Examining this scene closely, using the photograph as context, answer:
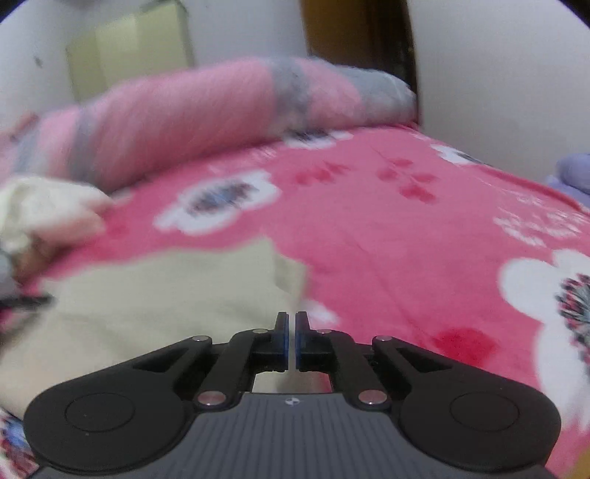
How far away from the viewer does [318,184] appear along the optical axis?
0.508 meters

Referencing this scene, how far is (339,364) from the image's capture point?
73mm

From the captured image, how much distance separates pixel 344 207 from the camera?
0.410 metres

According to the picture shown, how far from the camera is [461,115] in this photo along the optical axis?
1.243 metres

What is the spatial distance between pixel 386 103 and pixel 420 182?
0.535 meters

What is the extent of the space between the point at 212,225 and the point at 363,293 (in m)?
0.282

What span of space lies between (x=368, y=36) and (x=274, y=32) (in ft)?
2.909

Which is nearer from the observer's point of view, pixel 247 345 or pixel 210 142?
pixel 247 345

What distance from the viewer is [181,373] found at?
0.212 feet

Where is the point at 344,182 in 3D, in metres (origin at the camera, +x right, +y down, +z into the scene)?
(0.095, -0.131, 0.495)

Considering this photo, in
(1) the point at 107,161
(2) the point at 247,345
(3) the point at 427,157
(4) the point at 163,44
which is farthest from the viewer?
(4) the point at 163,44

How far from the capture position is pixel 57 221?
412 mm

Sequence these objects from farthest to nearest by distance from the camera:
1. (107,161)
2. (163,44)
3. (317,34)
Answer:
(317,34)
(163,44)
(107,161)

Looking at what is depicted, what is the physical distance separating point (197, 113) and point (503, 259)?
0.750m

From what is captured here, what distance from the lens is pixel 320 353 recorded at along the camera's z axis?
0.293 feet

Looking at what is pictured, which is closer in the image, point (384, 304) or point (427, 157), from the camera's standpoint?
point (384, 304)

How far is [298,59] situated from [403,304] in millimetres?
918

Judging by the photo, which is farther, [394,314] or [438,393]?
[394,314]

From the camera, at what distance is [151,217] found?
0.522m

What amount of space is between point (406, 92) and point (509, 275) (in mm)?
877

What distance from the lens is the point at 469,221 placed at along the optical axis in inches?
12.32

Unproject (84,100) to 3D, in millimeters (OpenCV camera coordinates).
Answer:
(-1769, -1289, 1550)

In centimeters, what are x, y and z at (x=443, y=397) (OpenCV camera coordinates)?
(3.6, 3.4, 5.2)
